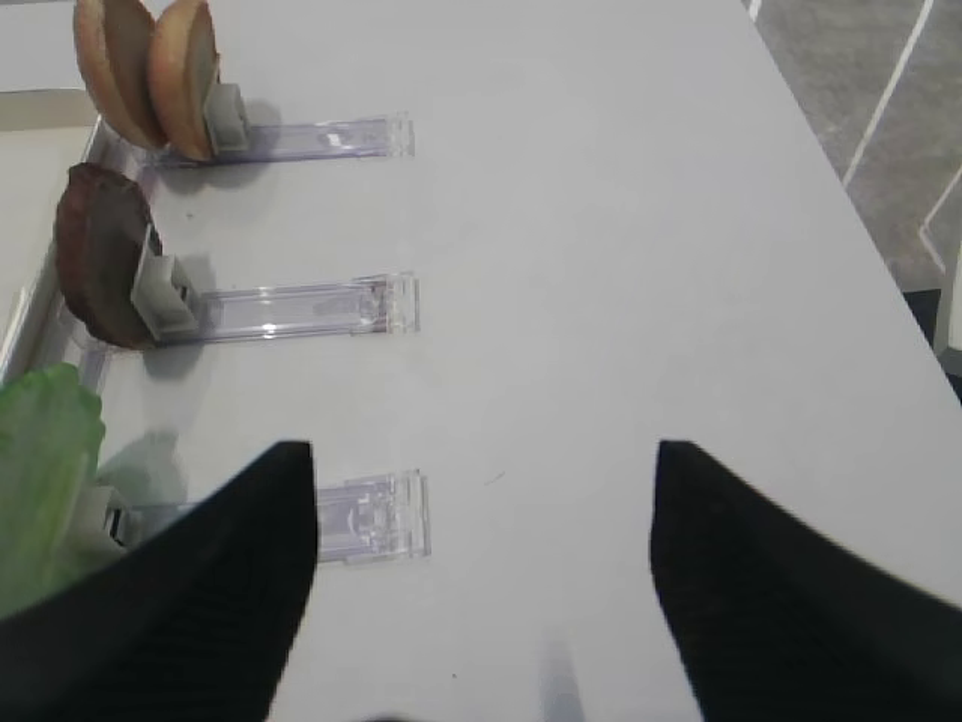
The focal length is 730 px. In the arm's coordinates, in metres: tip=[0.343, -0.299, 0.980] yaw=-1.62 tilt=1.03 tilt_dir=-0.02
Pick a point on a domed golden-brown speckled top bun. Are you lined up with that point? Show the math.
Domed golden-brown speckled top bun: at (119, 68)
Where the gripper would land if lowered straight down: below the image
Gap right in the image ≈ -0.207 m
Gap up in the image ≈ 0.312 m
Image right, in the arm's axes = (cos(yaw), sin(yaw)) = (cos(-1.62), sin(-1.62)) = (-0.049, -0.999)
Image up, in the arm's axes = (-sin(yaw), cos(yaw)) = (0.999, -0.049)
Move = gap right * image right + gap up * image up = -0.207 * (-0.049, -0.999) + 0.312 * (0.999, -0.049) = (0.322, 0.192) m
Goal = tip + move = (0.343, -0.299) + (0.322, 0.192) = (0.665, -0.107) m
Length of the move = sqrt(0.322^2 + 0.192^2) = 0.375 m
Lined up (within 0.02 m)? 0.375 >= 0.02, so no
